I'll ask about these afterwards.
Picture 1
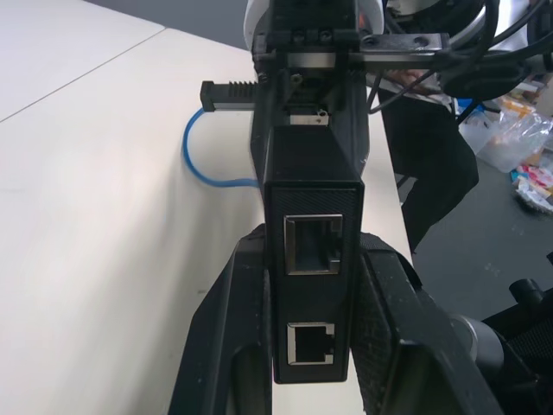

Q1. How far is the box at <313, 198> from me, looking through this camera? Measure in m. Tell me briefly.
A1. The depth of the box at <313, 198> is 0.068m.

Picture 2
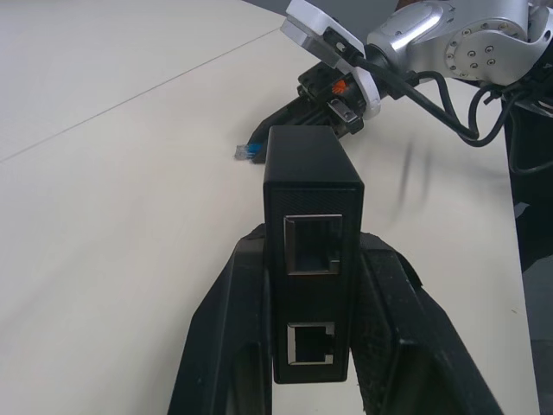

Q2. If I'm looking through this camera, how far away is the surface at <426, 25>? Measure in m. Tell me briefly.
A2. The surface at <426, 25> sits 0.266m from the camera.

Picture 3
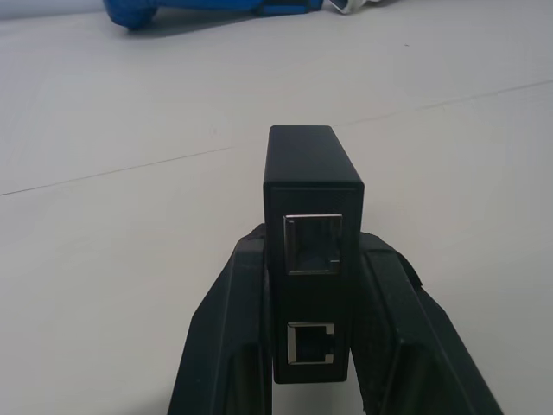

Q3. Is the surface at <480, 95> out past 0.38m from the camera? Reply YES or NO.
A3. NO.

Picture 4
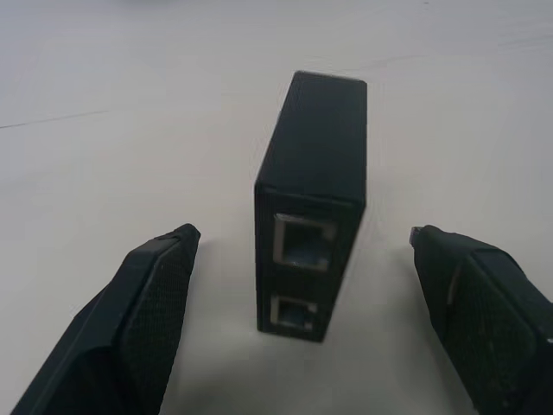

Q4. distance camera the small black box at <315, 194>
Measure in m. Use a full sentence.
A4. The camera's distance to the small black box at <315, 194> comes out to 0.062m.

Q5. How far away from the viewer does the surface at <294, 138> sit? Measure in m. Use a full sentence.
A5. From the viewpoint of this photo, the surface at <294, 138> is 0.075m away.

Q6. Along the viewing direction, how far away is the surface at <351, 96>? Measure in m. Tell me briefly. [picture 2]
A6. From the lens, the surface at <351, 96> is about 0.261m away.

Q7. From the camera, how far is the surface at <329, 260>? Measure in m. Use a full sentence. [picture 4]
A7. The distance from the camera to the surface at <329, 260> is 0.071m.

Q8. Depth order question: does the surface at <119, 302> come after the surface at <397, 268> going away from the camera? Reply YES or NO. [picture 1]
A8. YES.

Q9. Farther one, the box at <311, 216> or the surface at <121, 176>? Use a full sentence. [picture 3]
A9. Of the box at <311, 216> and the surface at <121, 176>, the camera is farther from the surface at <121, 176>.

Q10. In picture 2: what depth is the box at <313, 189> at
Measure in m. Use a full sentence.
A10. By my estimate, the box at <313, 189> is 0.067m from the camera.

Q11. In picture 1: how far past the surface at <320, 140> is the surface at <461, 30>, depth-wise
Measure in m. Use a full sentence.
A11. Relative to the surface at <320, 140>, the surface at <461, 30> is further back by 0.125m.

